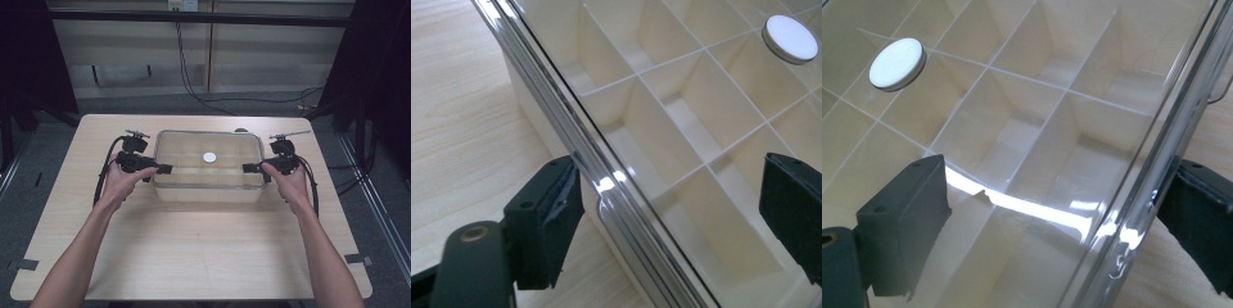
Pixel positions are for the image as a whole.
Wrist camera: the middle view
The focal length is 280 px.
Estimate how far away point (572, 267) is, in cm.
15.3
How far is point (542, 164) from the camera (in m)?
0.172
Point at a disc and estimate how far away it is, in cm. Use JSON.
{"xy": [790, 39], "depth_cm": 16.2}
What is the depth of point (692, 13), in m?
0.239
